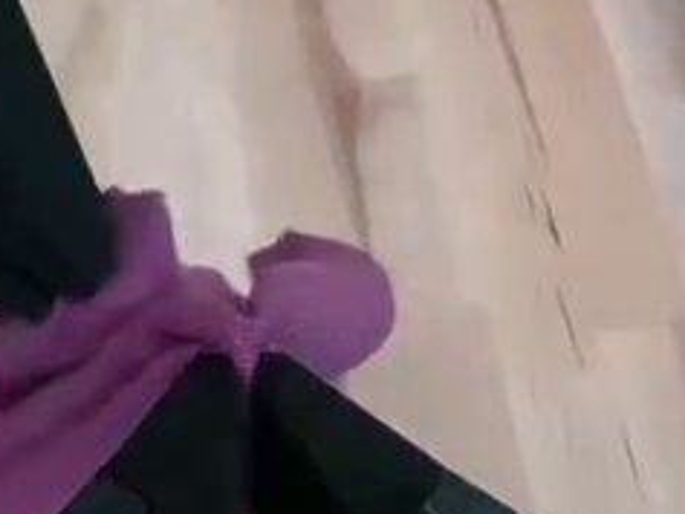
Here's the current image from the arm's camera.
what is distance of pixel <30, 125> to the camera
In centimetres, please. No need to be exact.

10

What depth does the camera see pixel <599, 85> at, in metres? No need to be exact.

0.45

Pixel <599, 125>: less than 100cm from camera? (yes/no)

Yes.

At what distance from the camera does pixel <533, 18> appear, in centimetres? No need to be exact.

46

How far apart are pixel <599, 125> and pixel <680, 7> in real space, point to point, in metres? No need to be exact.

0.08

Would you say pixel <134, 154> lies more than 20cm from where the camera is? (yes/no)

Yes.

